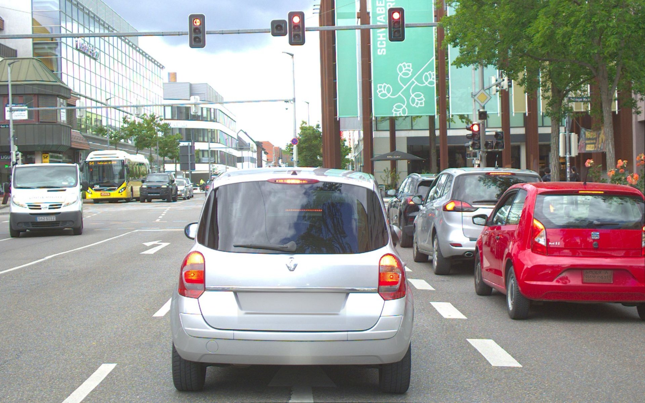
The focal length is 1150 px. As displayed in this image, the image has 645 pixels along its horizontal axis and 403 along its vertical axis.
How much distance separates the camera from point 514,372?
353 inches

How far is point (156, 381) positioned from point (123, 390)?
0.38 m

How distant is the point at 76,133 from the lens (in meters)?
75.4

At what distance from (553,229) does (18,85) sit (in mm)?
65027

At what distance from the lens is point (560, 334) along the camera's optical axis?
11.2m

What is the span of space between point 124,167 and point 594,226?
2509 inches

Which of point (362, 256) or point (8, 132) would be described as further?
point (8, 132)

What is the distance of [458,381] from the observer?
857 centimetres

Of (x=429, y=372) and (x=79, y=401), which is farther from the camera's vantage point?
(x=429, y=372)

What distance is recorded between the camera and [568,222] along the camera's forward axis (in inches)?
466

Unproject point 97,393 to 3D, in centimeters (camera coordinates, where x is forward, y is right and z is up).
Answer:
(793, -154, -134)

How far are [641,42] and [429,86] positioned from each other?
132 ft

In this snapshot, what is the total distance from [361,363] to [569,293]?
480 cm

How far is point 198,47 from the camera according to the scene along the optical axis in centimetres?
3511

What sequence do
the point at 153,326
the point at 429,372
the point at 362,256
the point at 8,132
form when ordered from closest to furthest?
the point at 362,256, the point at 429,372, the point at 153,326, the point at 8,132

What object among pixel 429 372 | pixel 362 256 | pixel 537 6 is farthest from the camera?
pixel 537 6

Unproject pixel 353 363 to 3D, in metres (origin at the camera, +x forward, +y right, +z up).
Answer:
(7.49, 0.22, -1.07)

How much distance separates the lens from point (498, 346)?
10.3m

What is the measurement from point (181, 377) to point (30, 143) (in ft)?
221

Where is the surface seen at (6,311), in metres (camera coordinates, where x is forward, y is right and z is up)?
(12.46, -3.40, -1.23)

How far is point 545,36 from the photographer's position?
23.8 meters

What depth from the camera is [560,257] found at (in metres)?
11.8

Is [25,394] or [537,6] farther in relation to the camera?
[537,6]
